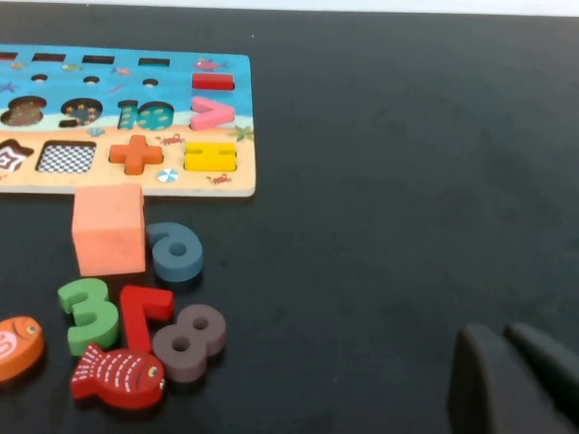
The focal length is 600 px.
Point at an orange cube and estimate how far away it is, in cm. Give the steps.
Pixel: (107, 229)
Opposite edges: (106, 186), (110, 277)
Size in the image = √((110 - 106)² + (277 - 186)²) = 91 px
Real size ≈ 4.5 cm
Depth = focal length × real size / size in the image = 600 × 4.5 / 91 = 29.7 cm
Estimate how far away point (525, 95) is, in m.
0.452
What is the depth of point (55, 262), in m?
0.303
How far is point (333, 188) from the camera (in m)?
0.359
